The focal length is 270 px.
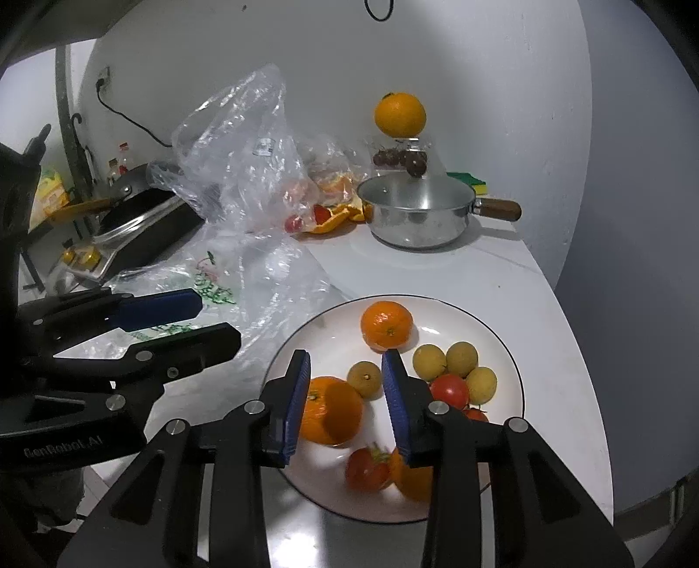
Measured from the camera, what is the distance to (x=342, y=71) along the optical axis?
457 mm

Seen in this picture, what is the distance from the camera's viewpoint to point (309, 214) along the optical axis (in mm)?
385

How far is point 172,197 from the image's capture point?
0.436 m

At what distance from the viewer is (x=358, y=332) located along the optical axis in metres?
0.227

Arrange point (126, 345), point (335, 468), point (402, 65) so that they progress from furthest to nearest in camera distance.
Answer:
point (402, 65) → point (126, 345) → point (335, 468)

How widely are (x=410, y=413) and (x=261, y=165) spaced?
0.388 m

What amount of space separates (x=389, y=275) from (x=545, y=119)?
563 millimetres

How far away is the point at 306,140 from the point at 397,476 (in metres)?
0.525

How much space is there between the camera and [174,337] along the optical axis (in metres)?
0.096

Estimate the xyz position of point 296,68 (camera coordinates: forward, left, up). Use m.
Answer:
(0.464, 0.113, 0.500)

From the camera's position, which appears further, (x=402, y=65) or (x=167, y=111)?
(x=167, y=111)

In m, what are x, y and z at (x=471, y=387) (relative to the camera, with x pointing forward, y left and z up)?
(0.158, -0.085, -0.068)

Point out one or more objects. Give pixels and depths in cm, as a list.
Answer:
- white countertop [543, 286]: 25.8 cm
- big orange [400, 115]: 39.5 cm
- smaller mandarin [387, 326]: 19.4 cm

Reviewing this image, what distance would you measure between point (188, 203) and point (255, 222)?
0.194m

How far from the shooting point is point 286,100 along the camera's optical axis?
51.7 cm

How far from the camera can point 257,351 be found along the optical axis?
0.204 metres

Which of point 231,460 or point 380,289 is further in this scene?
point 380,289

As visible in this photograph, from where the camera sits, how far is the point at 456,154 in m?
0.524
